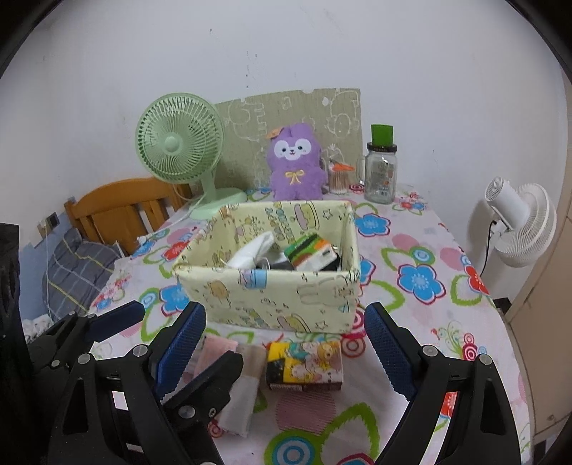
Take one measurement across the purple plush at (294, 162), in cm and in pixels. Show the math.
Physical size ≈ 12.4 cm
Endpoints: (269, 166), (320, 160)
Apparent size = sqrt((320 - 269)^2 + (166 - 160)^2) = 51 px
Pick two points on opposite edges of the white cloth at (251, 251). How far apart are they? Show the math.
Physical size ≈ 2.8 cm
Endpoints: (244, 245), (260, 260)
Apparent size = sqrt((260 - 244)^2 + (260 - 245)^2) = 22 px
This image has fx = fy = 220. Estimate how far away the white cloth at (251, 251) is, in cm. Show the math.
Depth = focal length * physical size / apparent size = 220 * 2.8 / 22 = 28.0 cm
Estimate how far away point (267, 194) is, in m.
0.607
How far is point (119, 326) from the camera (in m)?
0.126
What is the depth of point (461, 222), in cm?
59.3
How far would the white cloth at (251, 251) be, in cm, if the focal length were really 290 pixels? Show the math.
Depth = focal length * physical size / apparent size = 290 * 2.8 / 22 = 36.9 cm
